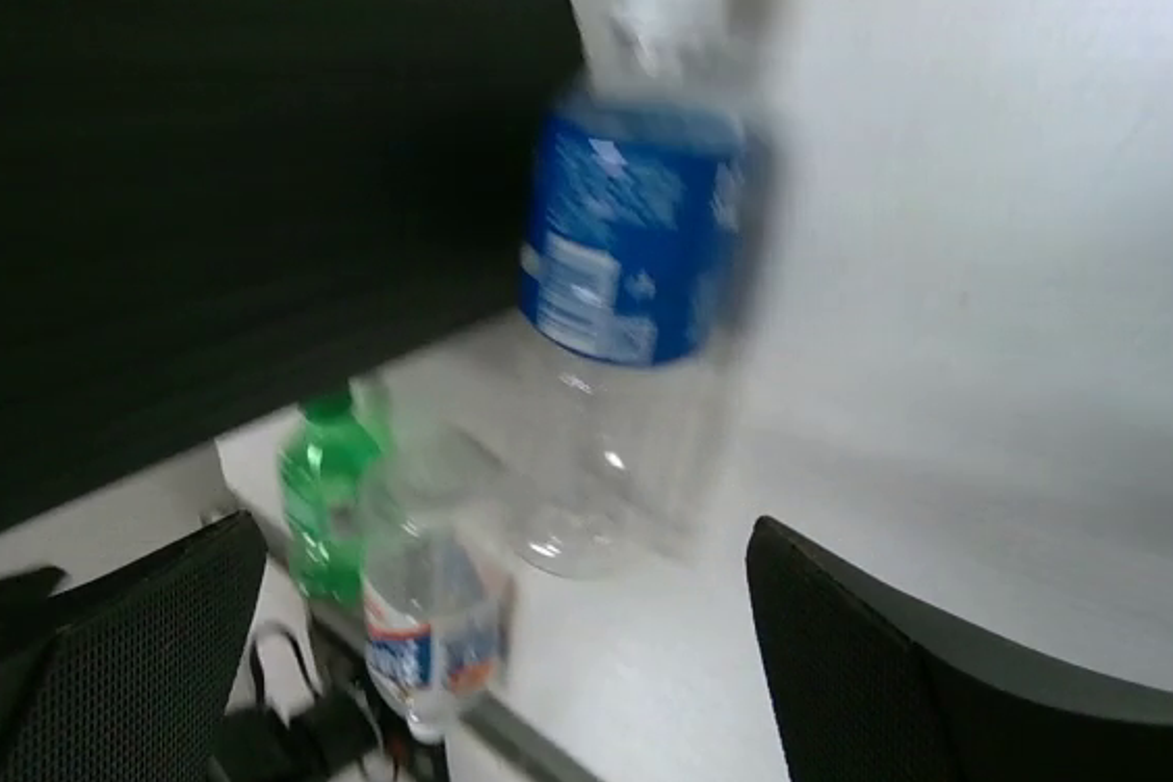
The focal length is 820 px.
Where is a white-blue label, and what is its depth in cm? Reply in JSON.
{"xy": [637, 184], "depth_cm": 21.7}
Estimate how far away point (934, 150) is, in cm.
20.6
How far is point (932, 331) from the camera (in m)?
0.223
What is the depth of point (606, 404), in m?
0.334
